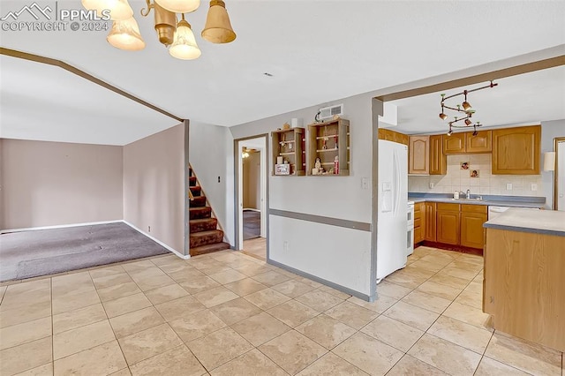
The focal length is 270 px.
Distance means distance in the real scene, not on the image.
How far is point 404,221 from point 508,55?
251 centimetres

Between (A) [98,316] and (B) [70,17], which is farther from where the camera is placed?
(A) [98,316]

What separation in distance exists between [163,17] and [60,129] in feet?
19.2

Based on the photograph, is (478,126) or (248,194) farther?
(248,194)

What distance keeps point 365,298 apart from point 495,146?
3883mm

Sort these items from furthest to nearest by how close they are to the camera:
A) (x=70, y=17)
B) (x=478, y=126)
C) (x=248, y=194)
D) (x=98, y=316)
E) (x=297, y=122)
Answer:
(x=248, y=194) > (x=478, y=126) > (x=297, y=122) > (x=98, y=316) > (x=70, y=17)

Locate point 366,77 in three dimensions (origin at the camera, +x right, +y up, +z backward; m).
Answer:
(0.80, 1.04, -2.57)

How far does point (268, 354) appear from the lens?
2.14 m

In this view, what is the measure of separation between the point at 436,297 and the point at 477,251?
245 centimetres

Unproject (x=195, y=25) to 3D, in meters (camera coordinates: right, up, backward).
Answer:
(-0.56, 1.05, -1.75)

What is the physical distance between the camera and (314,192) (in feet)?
11.9

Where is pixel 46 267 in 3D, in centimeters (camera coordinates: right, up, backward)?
(-353, -119, -407)

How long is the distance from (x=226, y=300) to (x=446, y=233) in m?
4.31

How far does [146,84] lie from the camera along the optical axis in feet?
9.46

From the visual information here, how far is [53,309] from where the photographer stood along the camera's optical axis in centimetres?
287

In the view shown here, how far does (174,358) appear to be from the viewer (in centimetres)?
210

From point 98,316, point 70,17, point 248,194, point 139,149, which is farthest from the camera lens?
point 248,194

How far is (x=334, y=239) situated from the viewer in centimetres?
340

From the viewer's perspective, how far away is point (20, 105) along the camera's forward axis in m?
3.69

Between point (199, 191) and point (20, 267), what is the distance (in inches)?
124

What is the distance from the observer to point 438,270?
4012 mm

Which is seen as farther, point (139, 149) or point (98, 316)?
point (139, 149)

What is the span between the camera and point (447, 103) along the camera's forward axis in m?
3.57
